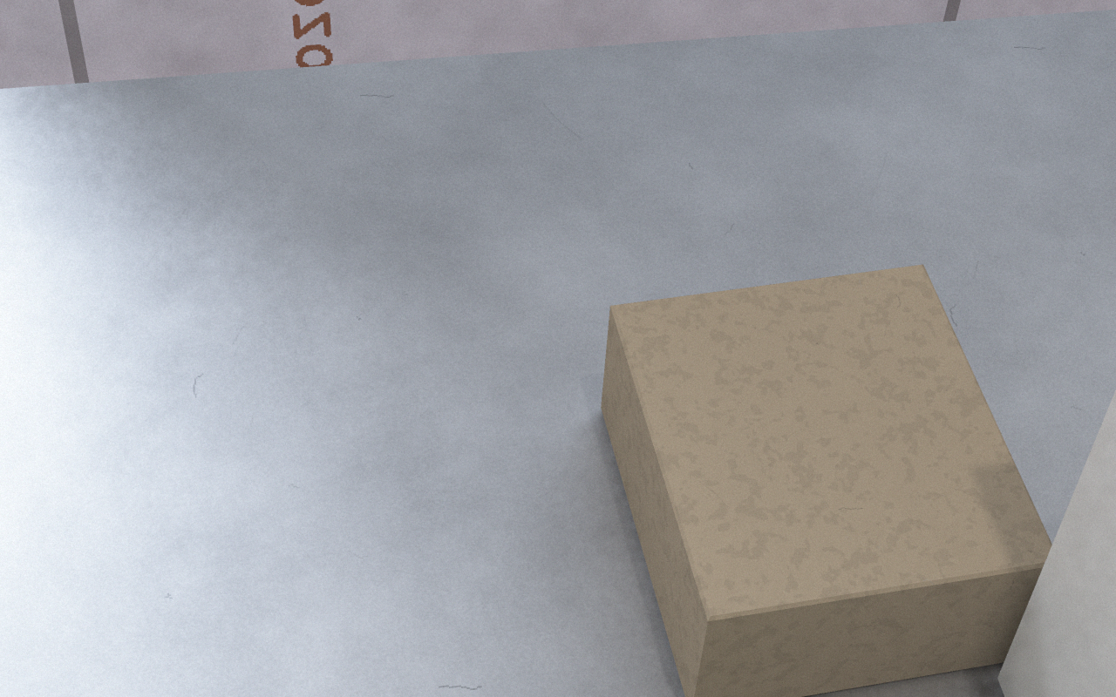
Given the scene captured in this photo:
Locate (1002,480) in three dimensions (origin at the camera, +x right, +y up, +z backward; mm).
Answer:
(106, -32, -456)

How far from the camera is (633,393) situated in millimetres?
474

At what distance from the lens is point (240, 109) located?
594 mm

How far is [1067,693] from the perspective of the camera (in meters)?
0.43

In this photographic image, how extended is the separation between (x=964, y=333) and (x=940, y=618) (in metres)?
0.12

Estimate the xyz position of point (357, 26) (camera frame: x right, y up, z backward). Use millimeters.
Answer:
(-78, 124, -736)

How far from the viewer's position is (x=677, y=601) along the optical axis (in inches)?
17.98

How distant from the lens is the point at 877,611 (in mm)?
440

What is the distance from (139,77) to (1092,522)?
0.46 m

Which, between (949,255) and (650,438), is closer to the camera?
(650,438)

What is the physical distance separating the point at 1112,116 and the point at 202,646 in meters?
0.33

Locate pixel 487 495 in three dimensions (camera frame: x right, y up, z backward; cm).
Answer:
(-1.8, -3.9, -50.0)

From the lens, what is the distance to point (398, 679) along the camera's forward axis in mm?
463

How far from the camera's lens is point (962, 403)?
471 mm

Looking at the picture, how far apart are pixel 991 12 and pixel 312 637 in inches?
17.52

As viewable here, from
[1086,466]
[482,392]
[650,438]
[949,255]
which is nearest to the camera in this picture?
[1086,466]

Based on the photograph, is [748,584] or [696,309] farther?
[696,309]

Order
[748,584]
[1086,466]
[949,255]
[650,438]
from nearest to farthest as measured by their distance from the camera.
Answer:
[1086,466] < [748,584] < [650,438] < [949,255]

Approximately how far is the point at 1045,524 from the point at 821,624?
9.4 centimetres

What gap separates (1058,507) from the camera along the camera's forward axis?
0.51 metres

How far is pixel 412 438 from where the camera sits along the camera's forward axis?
511 mm

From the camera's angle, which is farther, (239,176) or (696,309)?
(239,176)

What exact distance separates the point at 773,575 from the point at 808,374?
6.2cm
